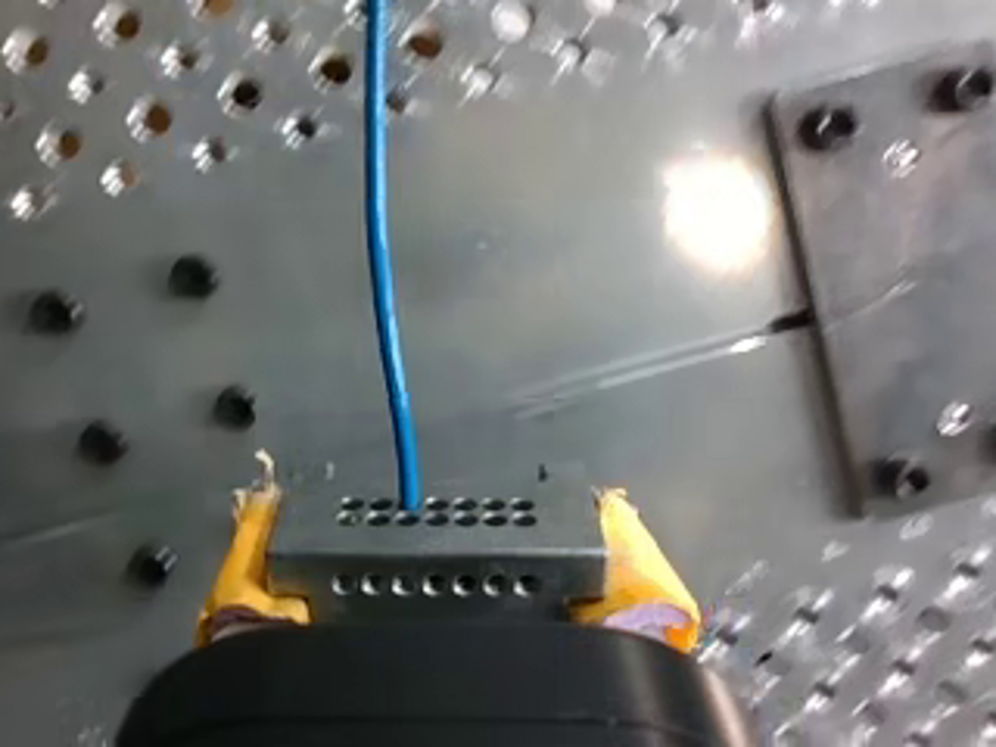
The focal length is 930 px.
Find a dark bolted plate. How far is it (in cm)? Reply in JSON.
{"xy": [916, 281], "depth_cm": 20.7}
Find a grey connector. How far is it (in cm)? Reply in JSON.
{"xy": [434, 552], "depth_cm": 10.8}
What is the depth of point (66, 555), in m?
0.214
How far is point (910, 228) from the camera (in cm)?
20.5
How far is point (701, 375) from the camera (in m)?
0.213
